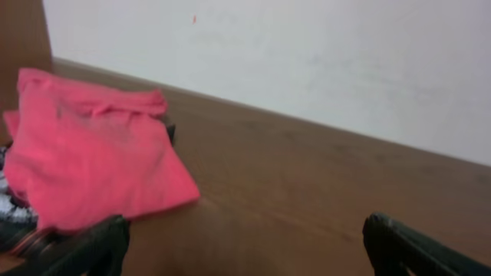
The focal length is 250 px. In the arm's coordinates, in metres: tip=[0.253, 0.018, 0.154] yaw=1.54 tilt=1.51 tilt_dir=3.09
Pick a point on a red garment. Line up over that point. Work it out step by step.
Red garment: at (94, 168)
Where the gripper would land: below the image
Error right in the image ≈ -0.130 m
Error up in the image ≈ 0.132 m
Image right, in the arm's axes = (cos(yaw), sin(yaw)) = (cos(1.54), sin(1.54)) = (0.031, 1.000)
Image up, in the arm's axes = (-sin(yaw), cos(yaw)) = (-1.000, 0.031)
Move = error right · image right + error up · image up = -0.130 · (0.031, 1.000) + 0.132 · (-1.000, 0.031) = (-0.136, -0.126) m
Goal = tip + move = (0.253, 0.018) + (-0.136, -0.126) = (0.117, -0.108) m
Distance to move = √((-0.136)² + (-0.126)²) = 0.185 m
Lined up before moving (within 0.02 m)? 0.185 ≥ 0.02, so no
